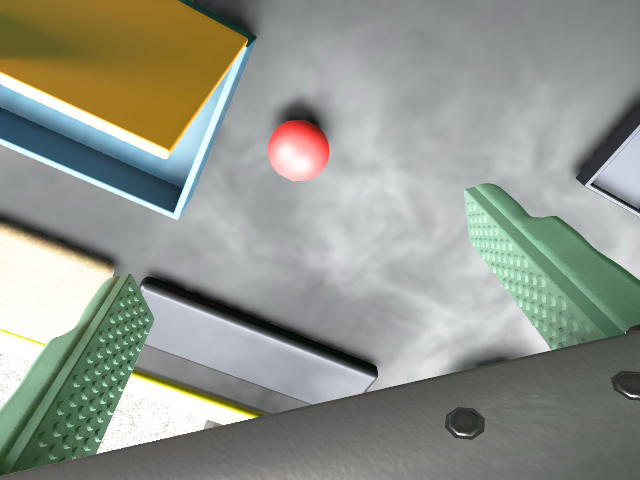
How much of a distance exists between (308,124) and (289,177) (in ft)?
0.10

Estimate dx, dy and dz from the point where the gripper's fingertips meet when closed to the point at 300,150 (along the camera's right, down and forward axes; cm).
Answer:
(-0.4, -5.5, 9.8)

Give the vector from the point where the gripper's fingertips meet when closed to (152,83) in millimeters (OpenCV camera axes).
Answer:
(-51, -60, 5)

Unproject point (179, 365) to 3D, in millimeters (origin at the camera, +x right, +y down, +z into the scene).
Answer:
(-119, 107, 388)

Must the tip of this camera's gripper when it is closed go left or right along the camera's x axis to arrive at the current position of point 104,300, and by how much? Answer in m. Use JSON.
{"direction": "left", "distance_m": 0.059}

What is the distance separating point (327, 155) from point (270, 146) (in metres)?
0.03

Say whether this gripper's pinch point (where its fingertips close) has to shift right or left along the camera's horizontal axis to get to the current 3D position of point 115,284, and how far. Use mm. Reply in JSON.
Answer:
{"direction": "left", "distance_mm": 59}

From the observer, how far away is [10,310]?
1.124 ft

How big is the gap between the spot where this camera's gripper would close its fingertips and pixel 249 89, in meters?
0.15

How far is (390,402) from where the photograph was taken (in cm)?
6.2

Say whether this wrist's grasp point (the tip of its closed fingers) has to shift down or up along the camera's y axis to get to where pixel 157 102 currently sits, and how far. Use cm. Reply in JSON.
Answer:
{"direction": "up", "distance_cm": 5.1}

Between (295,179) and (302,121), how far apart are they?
0.03 metres

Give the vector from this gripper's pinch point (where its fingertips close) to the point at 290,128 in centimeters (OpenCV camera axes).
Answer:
(-1.0, -6.8, 10.1)

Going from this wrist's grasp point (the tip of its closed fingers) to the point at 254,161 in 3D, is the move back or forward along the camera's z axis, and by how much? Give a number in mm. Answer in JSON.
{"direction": "forward", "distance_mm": 137}

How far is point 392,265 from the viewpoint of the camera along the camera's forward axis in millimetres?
329

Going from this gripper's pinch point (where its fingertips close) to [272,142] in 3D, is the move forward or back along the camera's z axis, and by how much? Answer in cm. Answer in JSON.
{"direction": "forward", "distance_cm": 10.6}

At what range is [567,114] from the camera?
0.27 m

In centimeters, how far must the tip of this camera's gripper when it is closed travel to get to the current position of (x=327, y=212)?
15.8

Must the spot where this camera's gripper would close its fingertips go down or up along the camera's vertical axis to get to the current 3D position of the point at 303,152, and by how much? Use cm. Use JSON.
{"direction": "up", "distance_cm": 5.4}

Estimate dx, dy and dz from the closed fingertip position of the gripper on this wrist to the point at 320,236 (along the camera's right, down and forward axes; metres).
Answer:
(0.007, -0.008, 0.165)
